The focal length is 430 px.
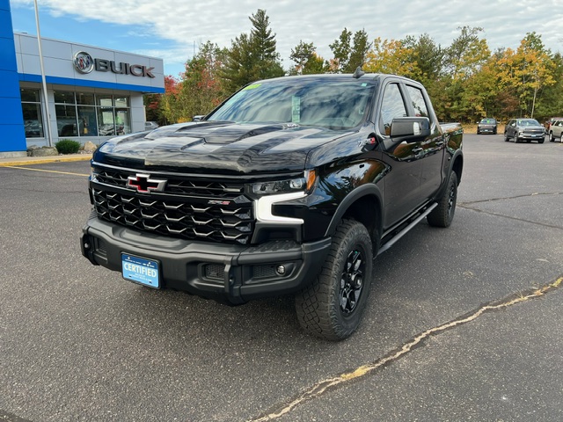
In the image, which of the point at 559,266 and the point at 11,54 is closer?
the point at 559,266

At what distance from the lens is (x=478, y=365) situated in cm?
265

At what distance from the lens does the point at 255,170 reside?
2.36 meters

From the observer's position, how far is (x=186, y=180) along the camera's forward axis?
97.3 inches

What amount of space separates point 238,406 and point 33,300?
221cm

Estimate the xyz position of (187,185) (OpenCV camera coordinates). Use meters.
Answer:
(-0.55, -0.15, 2.49)

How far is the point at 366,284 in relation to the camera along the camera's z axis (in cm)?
311

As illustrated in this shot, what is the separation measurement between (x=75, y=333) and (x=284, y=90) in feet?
8.66

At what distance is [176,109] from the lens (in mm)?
41656

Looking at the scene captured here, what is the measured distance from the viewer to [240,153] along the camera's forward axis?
2436 mm

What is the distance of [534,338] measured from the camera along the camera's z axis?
118 inches

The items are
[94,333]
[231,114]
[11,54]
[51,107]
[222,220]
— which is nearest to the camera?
[222,220]

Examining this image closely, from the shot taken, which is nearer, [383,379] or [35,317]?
[383,379]

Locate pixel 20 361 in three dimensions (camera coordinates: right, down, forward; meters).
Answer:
(-1.62, 0.94, 2.64)

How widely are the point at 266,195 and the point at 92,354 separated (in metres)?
1.55

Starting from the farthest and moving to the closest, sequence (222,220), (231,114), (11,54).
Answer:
(11,54), (231,114), (222,220)

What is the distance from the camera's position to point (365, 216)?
3.21 m

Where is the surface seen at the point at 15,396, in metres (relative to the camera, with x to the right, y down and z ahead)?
(-1.45, 1.01, 2.32)

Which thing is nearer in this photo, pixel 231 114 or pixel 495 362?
pixel 495 362

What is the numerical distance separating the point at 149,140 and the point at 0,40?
16.3 m

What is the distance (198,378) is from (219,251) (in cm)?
78

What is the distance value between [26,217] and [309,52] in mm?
68775

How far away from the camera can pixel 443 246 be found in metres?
5.16
